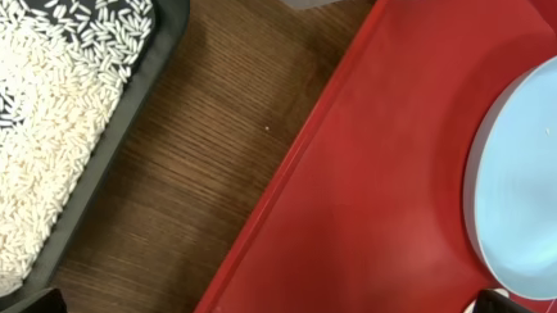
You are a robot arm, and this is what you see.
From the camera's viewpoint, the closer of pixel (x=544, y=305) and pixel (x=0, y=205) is pixel (x=0, y=205).
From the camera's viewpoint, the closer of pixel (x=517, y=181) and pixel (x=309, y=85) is pixel (x=309, y=85).
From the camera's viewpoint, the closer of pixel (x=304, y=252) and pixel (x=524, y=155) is pixel (x=304, y=252).
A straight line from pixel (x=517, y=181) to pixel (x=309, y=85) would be 18 cm long.
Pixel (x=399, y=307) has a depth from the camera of 29 cm.
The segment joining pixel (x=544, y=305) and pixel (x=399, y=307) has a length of 15 cm.
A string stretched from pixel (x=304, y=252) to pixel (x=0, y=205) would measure 16 cm.
